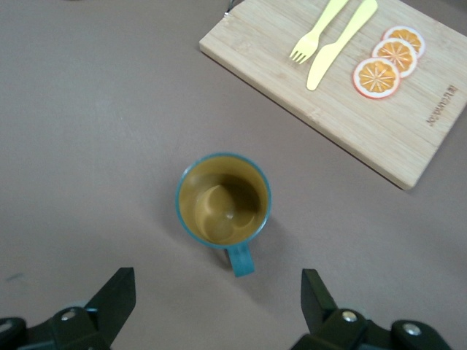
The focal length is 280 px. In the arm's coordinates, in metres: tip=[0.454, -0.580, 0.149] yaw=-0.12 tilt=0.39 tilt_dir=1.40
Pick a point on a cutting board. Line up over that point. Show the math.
Cutting board: pixel (395, 133)
Going straight down, the gripper lands at: (224, 275)
Gap right in the image ~ 0.211 m
Gap up in the image ~ 0.163 m
Image right, in the arm's axes = (cos(yaw), sin(yaw)) = (cos(-0.12), sin(-0.12)) = (0.993, -0.120)
Image up, in the arm's axes = (-sin(yaw), cos(yaw)) = (0.120, 0.993)
Move = gap right * image right + gap up * image up = 0.211 * (0.993, -0.120) + 0.163 * (0.120, 0.993) = (0.229, 0.137) m
Target = tip + move = (0.454, -0.580) + (0.229, 0.137) = (0.683, -0.443) m
Distance to move = sqrt(0.229**2 + 0.137**2) = 0.267 m
Already lined up (within 0.02 m)? 0.267 >= 0.02, so no
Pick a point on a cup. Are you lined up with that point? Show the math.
Cup: pixel (222, 200)
Going straight down, the gripper lands at: (224, 275)
Gap right in the image ~ -0.002 m
Gap up in the image ~ 0.084 m
Image right, in the arm's axes = (cos(yaw), sin(yaw)) = (cos(-0.12), sin(-0.12)) = (0.993, -0.120)
Image up, in the arm's axes = (-sin(yaw), cos(yaw)) = (0.120, 0.993)
Move = gap right * image right + gap up * image up = -0.002 * (0.993, -0.120) + 0.084 * (0.120, 0.993) = (0.008, 0.084) m
Target = tip + move = (0.454, -0.580) + (0.008, 0.084) = (0.462, -0.496) m
Distance to move = sqrt(0.008**2 + 0.084**2) = 0.084 m
Lined up (within 0.02 m)? 0.084 >= 0.02, so no
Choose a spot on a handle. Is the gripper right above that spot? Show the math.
Handle: pixel (238, 253)
Going straight down, the gripper lands at: (224, 275)
Gap right in the image ~ 0.014 m
Gap up in the image ~ 0.021 m
Image right, in the arm's axes = (cos(yaw), sin(yaw)) = (cos(-0.12), sin(-0.12)) = (0.993, -0.120)
Image up, in the arm's axes = (-sin(yaw), cos(yaw)) = (0.120, 0.993)
Move = gap right * image right + gap up * image up = 0.014 * (0.993, -0.120) + 0.021 * (0.120, 0.993) = (0.016, 0.019) m
Target = tip + move = (0.454, -0.580) + (0.016, 0.019) = (0.470, -0.561) m
Distance to move = sqrt(0.016**2 + 0.019**2) = 0.025 m
Lined up (within 0.02 m)? 0.025 >= 0.02, so no
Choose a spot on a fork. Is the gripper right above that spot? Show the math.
Fork: pixel (305, 47)
Going straight down, the gripper lands at: (224, 275)
Gap right in the image ~ 0.109 m
Gap up in the image ~ 0.285 m
Image right, in the arm's axes = (cos(yaw), sin(yaw)) = (cos(-0.12), sin(-0.12)) = (0.993, -0.120)
Image up, in the arm's axes = (-sin(yaw), cos(yaw)) = (0.120, 0.993)
Move = gap right * image right + gap up * image up = 0.109 * (0.993, -0.120) + 0.285 * (0.120, 0.993) = (0.142, 0.270) m
Target = tip + move = (0.454, -0.580) + (0.142, 0.270) = (0.596, -0.310) m
Distance to move = sqrt(0.142**2 + 0.270**2) = 0.305 m
Lined up (within 0.02 m)? 0.305 >= 0.02, so no
